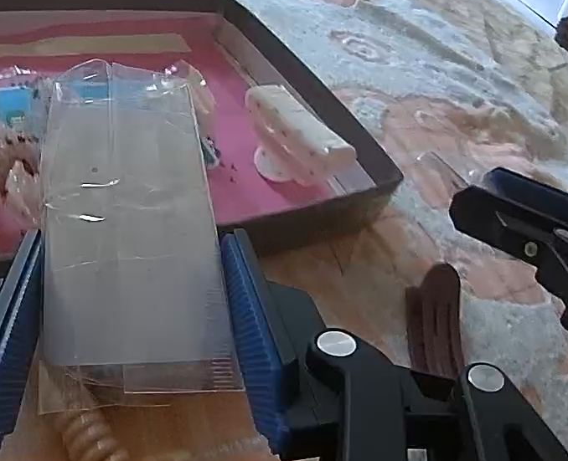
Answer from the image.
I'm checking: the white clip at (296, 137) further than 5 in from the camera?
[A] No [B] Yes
[B]
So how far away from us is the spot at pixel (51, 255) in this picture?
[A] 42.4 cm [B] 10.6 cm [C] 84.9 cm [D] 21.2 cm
[B]
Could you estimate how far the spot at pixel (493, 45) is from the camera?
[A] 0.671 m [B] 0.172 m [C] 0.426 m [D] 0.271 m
[A]
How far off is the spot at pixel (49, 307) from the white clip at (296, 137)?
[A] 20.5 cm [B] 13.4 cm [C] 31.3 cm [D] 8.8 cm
[A]
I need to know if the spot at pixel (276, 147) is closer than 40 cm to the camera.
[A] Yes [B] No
[A]
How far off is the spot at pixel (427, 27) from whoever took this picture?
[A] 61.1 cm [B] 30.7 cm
[A]
